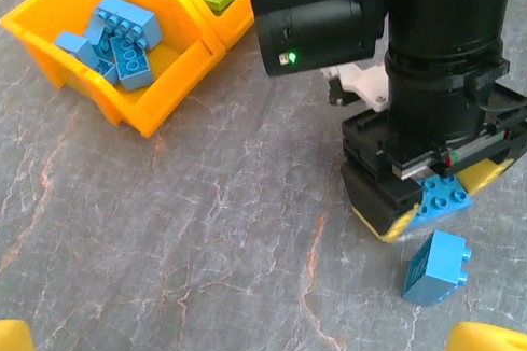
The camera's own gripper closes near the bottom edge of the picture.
> Before approaching the blue brick at x=121, y=15, how far must I move horizontally and vertically to be lined up (centimetres)?
11.5 centimetres left, then 4.1 centimetres up
> What's the along-axis gap between the gripper tips and the light blue lego at x=446, y=196 (centimetres)?
about 21.1 centimetres
> How far is the light blue lego at x=446, y=196 displaced sideways from the gripper fingers (centimetres)?
15.5 centimetres right
